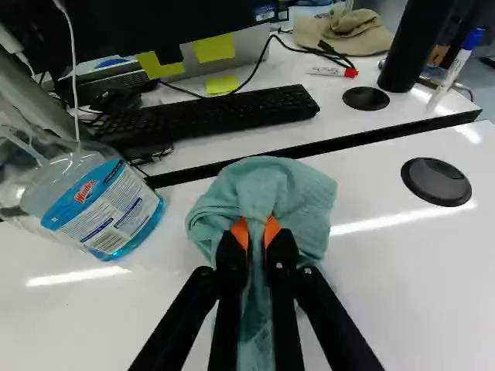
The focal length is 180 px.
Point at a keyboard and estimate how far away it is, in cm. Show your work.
Pixel: (209, 117)
Edges: (95, 135), (312, 99)
Size in the image = √((312 − 95)² + (135 − 99)²) = 220 px
Actual size ≈ 43.2 cm
Distance = focal length × actual size ÷ size in the image = 180 × 43.2 ÷ 220 = 35.3 cm
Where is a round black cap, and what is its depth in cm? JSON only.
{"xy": [437, 182], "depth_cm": 26.1}
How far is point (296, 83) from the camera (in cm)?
45.0
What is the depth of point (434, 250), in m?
0.21
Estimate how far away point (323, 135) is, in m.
0.34
